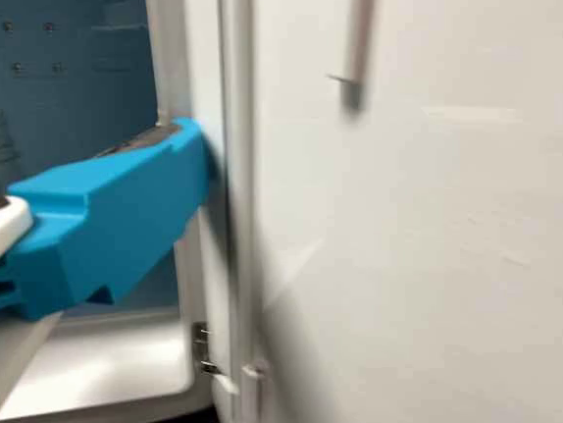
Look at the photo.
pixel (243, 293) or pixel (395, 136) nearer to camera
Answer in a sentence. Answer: Between pixel (243, 293) and pixel (395, 136), the lens is nearest to pixel (395, 136).
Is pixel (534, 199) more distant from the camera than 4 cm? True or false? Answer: true
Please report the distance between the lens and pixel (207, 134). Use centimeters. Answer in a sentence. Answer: The camera is separated from pixel (207, 134) by 17.7 cm.
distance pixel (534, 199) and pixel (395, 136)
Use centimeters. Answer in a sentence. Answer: The distance separating pixel (534, 199) and pixel (395, 136) is roughly 3.5 cm.
